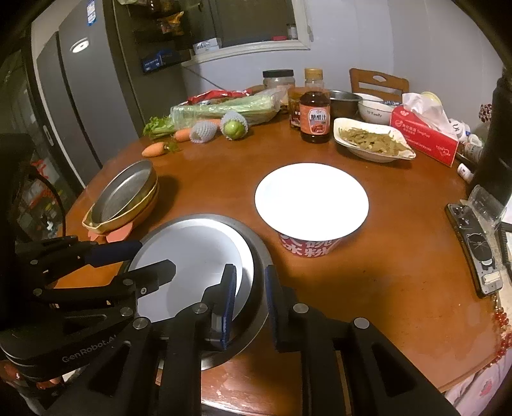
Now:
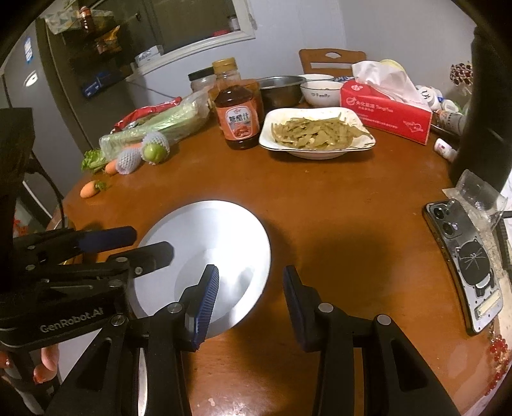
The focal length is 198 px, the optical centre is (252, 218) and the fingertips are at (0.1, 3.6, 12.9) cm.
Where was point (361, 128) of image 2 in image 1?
[405, 145]
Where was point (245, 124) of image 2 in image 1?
[321, 123]
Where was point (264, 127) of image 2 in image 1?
[334, 129]
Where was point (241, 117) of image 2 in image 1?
[320, 117]
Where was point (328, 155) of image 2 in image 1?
[382, 158]
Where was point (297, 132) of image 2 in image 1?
[358, 139]
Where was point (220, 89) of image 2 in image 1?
[306, 91]
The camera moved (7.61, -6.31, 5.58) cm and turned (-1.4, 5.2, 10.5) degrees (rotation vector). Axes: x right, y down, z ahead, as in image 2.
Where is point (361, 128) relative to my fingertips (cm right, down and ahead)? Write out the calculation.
Same point in image 1: (405, 145)
Lens distortion: too large to triangulate
Depth ≈ 24.7 cm
Right of the camera ≈ 16.8 cm
Down from the camera ≈ -13.9 cm
Offset = (right, down, depth) − fingertips = (16.8, -13.9, 24.7) − (0.1, 3.6, 12.9) = (16.7, -17.5, 11.8) cm
Between the fingers? no
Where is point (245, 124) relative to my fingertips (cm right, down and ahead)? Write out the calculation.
Same point in image 1: (321, 123)
Lens distortion: too large to triangulate
Depth ≈ 27.5 cm
Right of the camera ≈ -1.1 cm
Down from the camera ≈ -14.2 cm
Offset = (right, down, depth) − fingertips = (-1.1, -14.2, 27.5) − (0.1, 3.6, 12.9) = (-1.2, -17.8, 14.6) cm
Between the fingers? no
